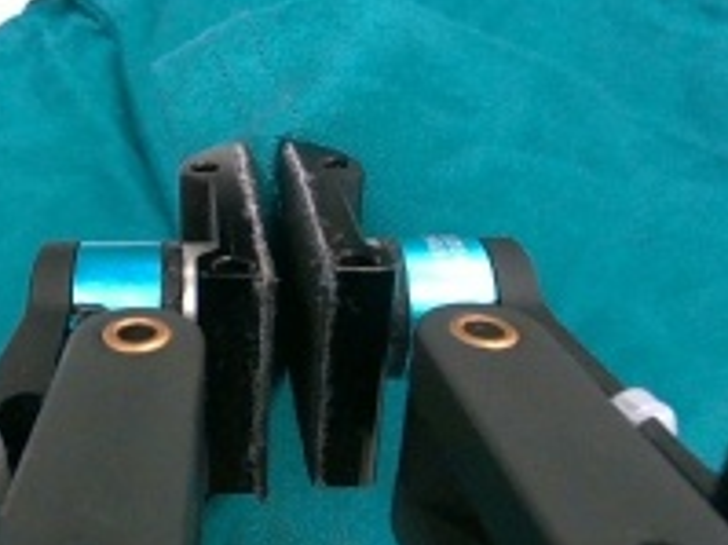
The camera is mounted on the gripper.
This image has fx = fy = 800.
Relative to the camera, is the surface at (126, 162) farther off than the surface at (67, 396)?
Yes

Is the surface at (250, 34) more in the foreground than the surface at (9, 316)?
No

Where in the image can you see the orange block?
There isn't an orange block in this view.

